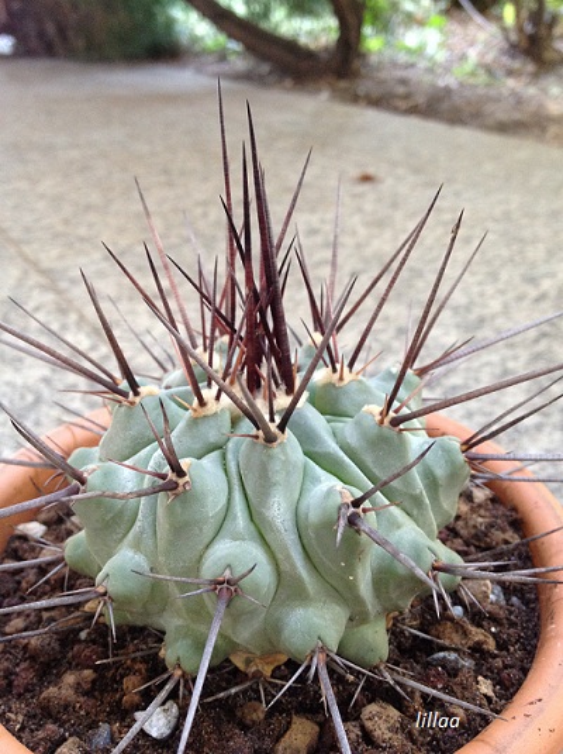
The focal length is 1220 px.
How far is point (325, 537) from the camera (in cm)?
22.1
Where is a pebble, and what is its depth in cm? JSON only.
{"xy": [449, 661], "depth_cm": 25.7}
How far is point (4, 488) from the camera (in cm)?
28.7
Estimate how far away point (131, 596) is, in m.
0.232
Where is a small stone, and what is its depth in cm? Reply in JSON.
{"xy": [463, 636], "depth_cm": 26.3}
